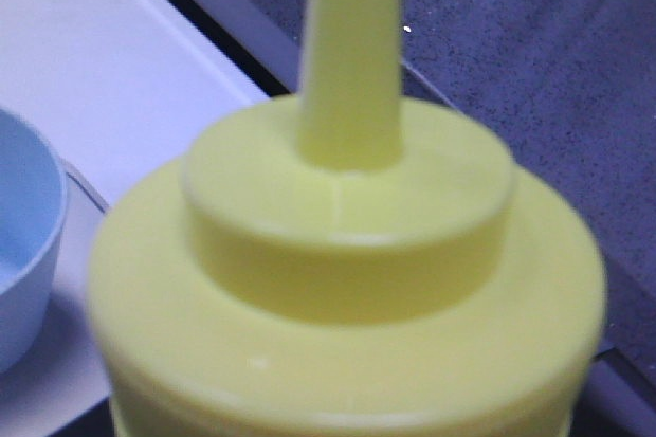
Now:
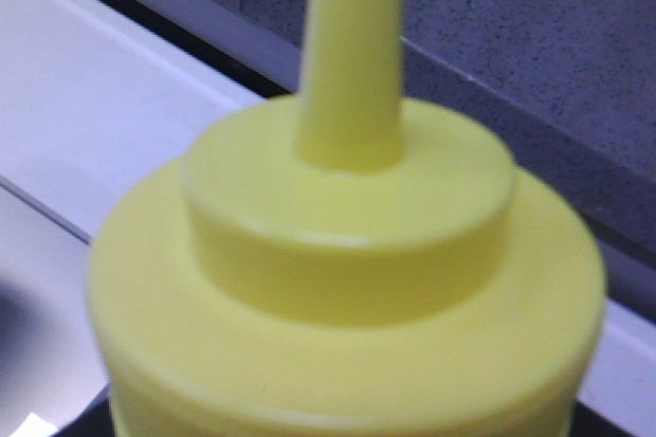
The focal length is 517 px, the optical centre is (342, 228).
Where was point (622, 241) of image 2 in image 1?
[653, 394]
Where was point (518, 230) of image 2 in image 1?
moved
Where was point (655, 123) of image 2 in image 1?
out of view
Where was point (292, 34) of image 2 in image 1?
hidden
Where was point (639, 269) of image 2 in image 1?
out of view
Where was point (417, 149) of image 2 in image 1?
moved
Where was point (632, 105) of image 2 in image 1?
out of view
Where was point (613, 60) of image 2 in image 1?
out of view
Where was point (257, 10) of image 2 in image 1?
hidden
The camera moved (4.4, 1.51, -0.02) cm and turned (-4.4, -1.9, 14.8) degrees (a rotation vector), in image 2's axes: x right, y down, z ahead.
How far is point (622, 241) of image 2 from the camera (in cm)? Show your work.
In image 1: (653, 394)
Lens distortion: small
Corrected for the turn = (653, 394) rotated by (4.4, 1.9, -14.8) degrees = (699, 268)
Disparity in x = 699 − 622 = 77 px
Pixels from centre = 699 − 342 = 357 px
Depth = (focal length × move right − pixels from centre × move ahead) / disparity = (517 × 4.4 − 357 × (-0.02)) / 77 = (2274.8 − (-7.14)) / 77 = 2281.94 / 77 = 29.6 cm
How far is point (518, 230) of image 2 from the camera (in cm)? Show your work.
In image 1: it moved, so can't triangulate
Depth by eye ≈ 6.6 cm
